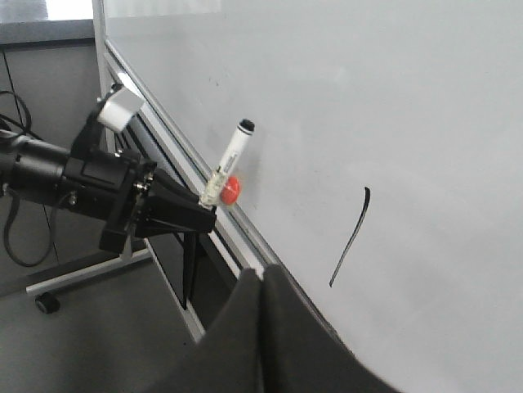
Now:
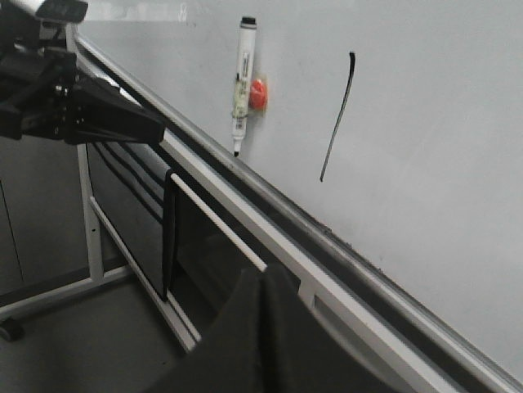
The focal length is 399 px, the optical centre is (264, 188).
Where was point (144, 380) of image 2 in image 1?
[166, 359]
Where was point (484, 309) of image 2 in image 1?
out of view
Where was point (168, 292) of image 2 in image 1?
[188, 301]
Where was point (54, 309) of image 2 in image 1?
[87, 283]
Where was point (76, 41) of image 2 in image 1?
[104, 42]
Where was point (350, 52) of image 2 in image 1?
[366, 187]
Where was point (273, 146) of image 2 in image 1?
[287, 231]
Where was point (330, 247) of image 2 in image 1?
hidden
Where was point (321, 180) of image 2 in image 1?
[330, 285]
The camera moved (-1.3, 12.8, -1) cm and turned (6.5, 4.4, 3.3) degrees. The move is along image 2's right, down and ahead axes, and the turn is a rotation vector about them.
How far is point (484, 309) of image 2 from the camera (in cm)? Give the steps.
Same point in image 1: out of view, so can't triangulate
Depth by eye ≈ 25.9 cm
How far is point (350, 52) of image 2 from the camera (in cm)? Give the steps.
Same point in image 1: (366, 187)
Lens distortion: small
With the camera's turn undone = (366, 187) rotated by (-6.5, -4.4, -3.3) degrees = (335, 227)
Shift in y = 227 − 52 = 175 px
Pixels from centre = 227 − 188 = 39 px
Depth = (focal length × move down − pixels from centre × move ahead) / shift = (399 × 12.8 − 39 × (-1)) / 175 = (5107.2 − (-39)) / 175 = 5146.2 / 175 = 29.4 cm
